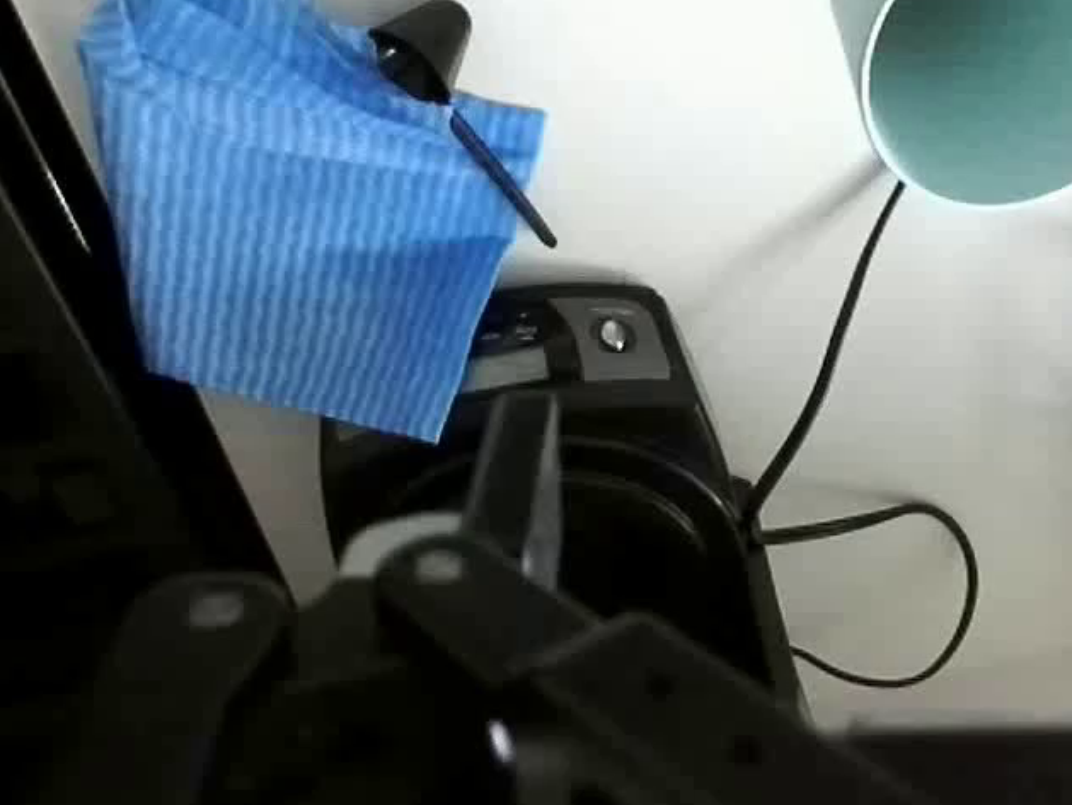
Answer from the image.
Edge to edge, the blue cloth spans 14.6 centimetres.
